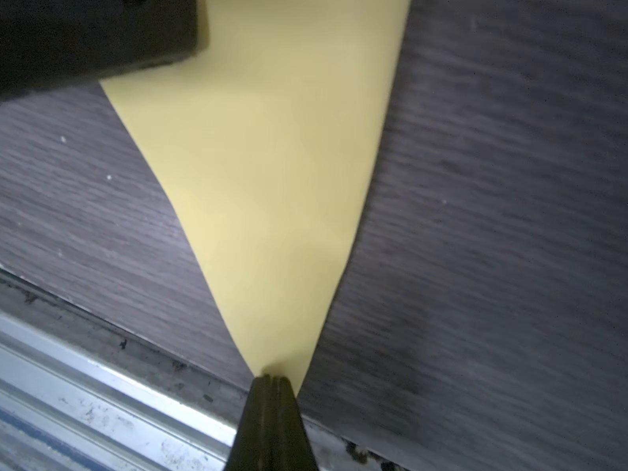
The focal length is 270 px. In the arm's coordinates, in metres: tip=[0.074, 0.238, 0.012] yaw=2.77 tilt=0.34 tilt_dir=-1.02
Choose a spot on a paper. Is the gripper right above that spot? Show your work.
Paper: at (280, 205)
Spot straight below the gripper: (282, 383)
Gap right in the picture ≈ 0.000 m
Gap up in the picture ≈ 0.061 m
Picture right, in the arm's axes = (cos(yaw), sin(yaw)) = (cos(2.77), sin(2.77)) = (-0.932, 0.363)
Picture up, in the arm's axes = (-sin(yaw), cos(yaw)) = (-0.363, -0.932)
Move = gap right * picture right + gap up * picture up = 0.000 * (-0.932, 0.363) + 0.061 * (-0.363, -0.932) = (-0.022, -0.057) m
New position = tip + move = (0.074, 0.238) + (-0.022, -0.057) = (0.052, 0.181) m
Length of the move = sqrt((-0.022)^2 + (-0.057)^2) = 0.061 m
Lined up (within 0.02 m)? 0.061 >= 0.02, so no
